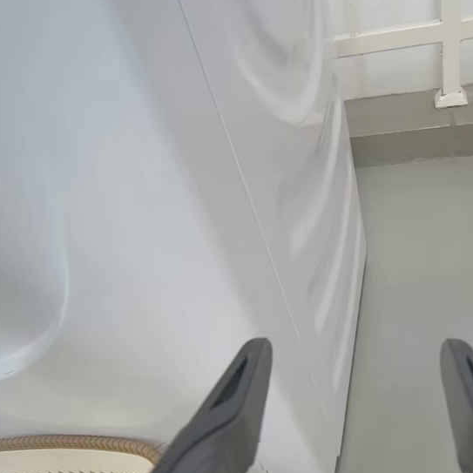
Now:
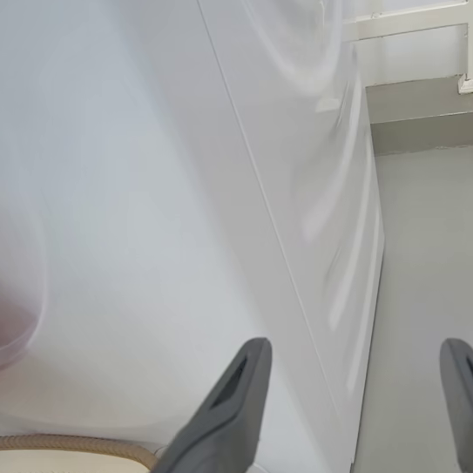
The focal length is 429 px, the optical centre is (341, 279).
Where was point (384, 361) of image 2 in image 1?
[367, 362]
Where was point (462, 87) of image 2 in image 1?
[439, 102]
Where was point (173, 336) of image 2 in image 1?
[178, 341]
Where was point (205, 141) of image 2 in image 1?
[208, 178]
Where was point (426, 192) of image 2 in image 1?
[406, 201]
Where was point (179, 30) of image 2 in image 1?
[187, 90]
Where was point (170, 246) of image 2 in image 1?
[178, 264]
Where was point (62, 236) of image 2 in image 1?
[83, 256]
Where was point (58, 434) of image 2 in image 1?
[65, 434]
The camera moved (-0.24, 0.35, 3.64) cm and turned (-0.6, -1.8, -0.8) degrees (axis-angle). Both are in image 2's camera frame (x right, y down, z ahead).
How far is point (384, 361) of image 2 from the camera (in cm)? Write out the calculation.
In image 1: (367, 362)
Lens distortion: small
Corrected for the turn = (367, 362) rotated by (0.6, 1.8, 0.8) degrees = (379, 358)
Shift in x = 379 − 384 = -5 px, too small to triangulate
Depth ≈ 50.2 cm
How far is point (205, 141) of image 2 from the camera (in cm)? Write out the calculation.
In image 1: (208, 178)
Lens distortion: small
Corrected for the turn = (208, 178) rotated by (0.6, 1.8, 0.8) degrees = (224, 172)
Shift in y = 172 − 141 = 31 px
Pixels from centre = 172 − 279 = -107 px
Depth = (focal length × move down − pixels from centre × move ahead) ÷ shift = (429 × 0.35 − (-107) × 3.64) ÷ 31 = (150.15 − (-389.48)) ÷ 31 = 539.63 ÷ 31 = 17.4 cm
